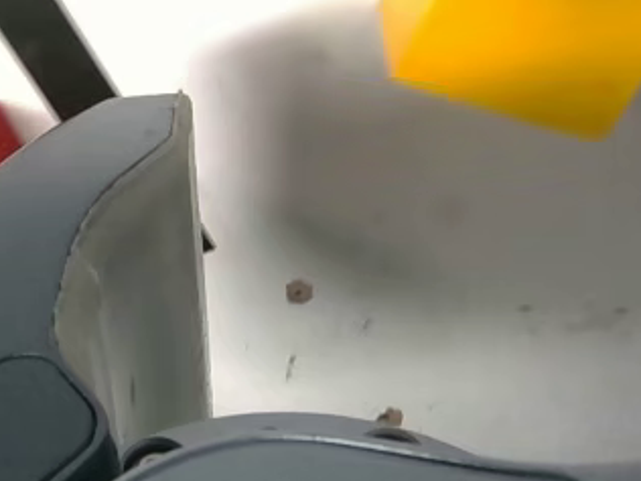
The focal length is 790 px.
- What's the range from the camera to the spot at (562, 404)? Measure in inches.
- 9.8 in
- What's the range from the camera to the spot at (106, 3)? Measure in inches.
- 6.9 in
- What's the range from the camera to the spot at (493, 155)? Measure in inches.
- 7.9 in
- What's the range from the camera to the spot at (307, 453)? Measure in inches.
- 2.5 in
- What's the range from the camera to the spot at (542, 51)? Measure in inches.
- 5.6 in
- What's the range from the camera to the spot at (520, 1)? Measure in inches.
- 5.4 in
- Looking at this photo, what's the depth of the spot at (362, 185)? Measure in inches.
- 8.1 in
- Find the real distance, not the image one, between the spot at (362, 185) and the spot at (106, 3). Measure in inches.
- 3.1 in
